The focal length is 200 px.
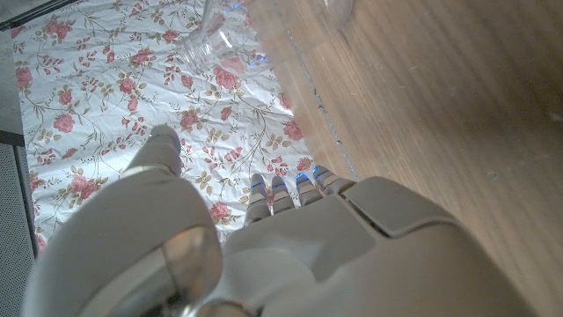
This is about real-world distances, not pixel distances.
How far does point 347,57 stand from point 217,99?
1.660 feet

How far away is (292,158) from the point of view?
559mm

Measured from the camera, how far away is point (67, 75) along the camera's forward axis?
669 mm

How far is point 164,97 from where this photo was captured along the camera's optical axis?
0.621 metres

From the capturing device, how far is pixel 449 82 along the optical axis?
0.106 m

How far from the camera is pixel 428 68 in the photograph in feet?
0.373

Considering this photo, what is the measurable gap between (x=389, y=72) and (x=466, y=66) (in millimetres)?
54

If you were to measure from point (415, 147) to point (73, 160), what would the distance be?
0.861 meters

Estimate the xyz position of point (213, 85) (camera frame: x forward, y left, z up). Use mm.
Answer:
(620, 201, 224)

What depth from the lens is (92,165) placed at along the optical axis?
0.598 m

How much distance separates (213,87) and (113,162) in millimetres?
366

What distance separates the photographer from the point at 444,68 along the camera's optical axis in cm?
10.5

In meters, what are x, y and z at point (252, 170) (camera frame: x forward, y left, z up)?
(0.550, 0.070, -0.018)

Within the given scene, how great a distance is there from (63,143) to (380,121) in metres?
0.894

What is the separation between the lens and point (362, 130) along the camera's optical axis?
0.216 m

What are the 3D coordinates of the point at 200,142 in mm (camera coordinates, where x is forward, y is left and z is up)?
(579, 226, 57)

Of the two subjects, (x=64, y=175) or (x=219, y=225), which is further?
(x=64, y=175)

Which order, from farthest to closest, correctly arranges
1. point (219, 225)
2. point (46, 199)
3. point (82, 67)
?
point (82, 67), point (46, 199), point (219, 225)

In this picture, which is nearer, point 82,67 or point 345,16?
point 345,16

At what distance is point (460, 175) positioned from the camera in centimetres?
12.1

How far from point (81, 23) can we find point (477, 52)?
109.3cm

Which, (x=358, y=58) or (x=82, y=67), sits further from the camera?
(x=82, y=67)

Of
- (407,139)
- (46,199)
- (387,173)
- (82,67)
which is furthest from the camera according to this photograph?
(82,67)
